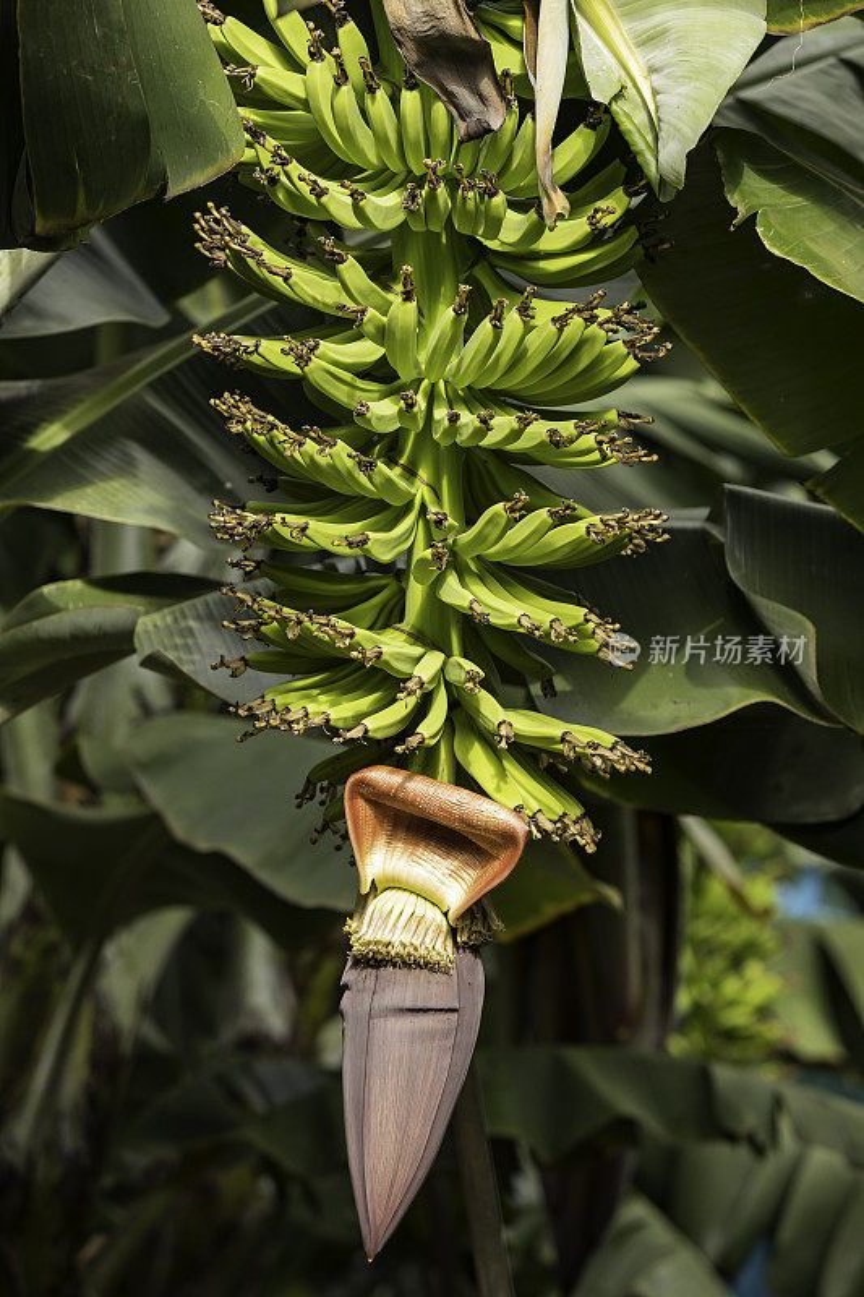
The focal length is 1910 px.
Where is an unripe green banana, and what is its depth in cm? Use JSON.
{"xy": [381, 120], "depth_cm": 139.8}
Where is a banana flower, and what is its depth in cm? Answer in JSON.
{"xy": [414, 975], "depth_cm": 122.4}
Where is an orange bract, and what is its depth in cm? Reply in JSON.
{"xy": [430, 837], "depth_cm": 127.5}
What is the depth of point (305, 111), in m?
1.455
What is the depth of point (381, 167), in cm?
143.4
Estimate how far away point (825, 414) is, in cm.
161.2
